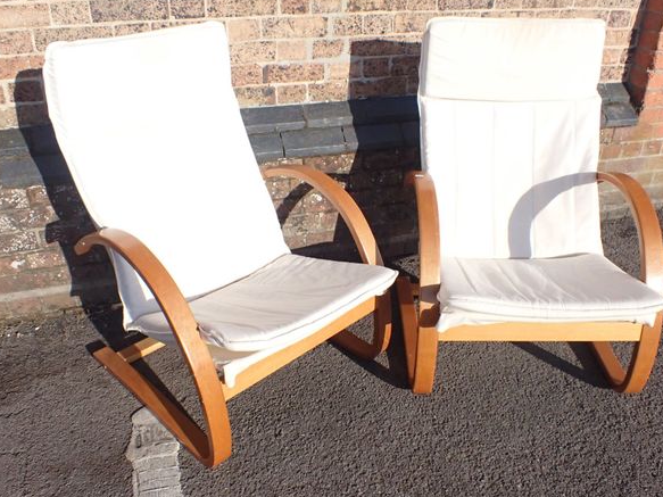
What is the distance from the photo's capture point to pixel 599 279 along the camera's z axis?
2.05m

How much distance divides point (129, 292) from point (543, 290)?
4.41 feet

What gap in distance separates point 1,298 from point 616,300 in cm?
231

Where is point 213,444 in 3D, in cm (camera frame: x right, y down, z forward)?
(-34, 56, 176)

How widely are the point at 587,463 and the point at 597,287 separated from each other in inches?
21.9

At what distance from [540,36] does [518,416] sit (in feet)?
4.76

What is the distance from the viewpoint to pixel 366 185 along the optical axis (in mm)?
2831

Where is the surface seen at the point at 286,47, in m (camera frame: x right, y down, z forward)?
(-0.19, -0.85, 2.59)

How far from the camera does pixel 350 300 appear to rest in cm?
188

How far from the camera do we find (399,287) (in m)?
2.54

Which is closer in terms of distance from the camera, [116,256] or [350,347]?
[116,256]

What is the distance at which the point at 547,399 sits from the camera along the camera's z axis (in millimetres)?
2175

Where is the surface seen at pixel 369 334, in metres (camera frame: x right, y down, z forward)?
(0.15, 0.35, 2.51)

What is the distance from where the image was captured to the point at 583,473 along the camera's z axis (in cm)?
189

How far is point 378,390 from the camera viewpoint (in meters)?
2.21

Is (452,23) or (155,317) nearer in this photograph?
(155,317)

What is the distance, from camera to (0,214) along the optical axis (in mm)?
2372

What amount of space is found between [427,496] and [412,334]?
2.12 feet

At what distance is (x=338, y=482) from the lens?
1865 millimetres

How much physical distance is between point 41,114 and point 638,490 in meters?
2.48
